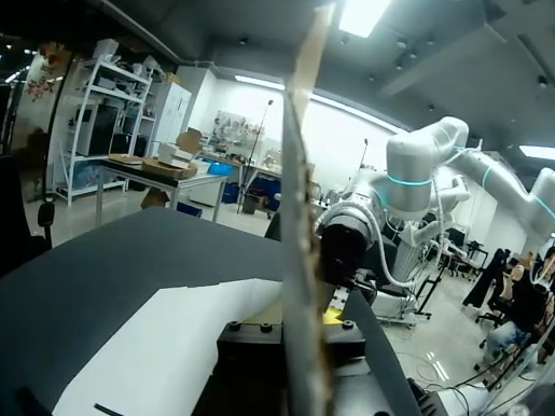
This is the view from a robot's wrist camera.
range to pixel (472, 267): 3.57 metres
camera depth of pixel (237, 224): 3.14 metres
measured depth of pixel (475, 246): 3.73 metres
